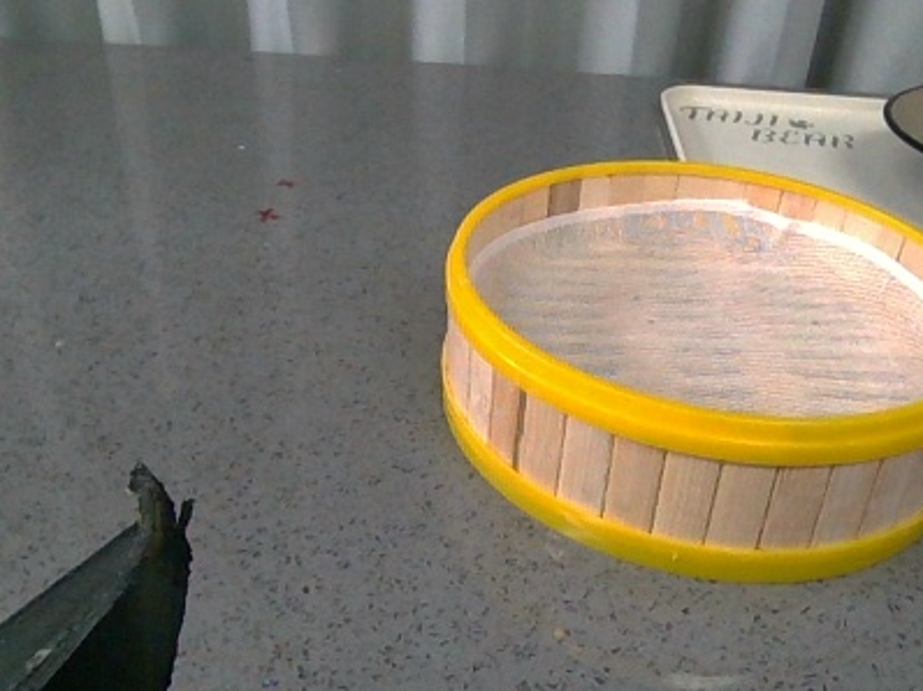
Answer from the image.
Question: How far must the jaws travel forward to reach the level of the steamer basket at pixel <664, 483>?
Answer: 0.160 metres

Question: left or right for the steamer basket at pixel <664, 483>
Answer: right

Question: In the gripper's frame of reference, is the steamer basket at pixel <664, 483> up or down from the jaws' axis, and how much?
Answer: down 0.119 metres

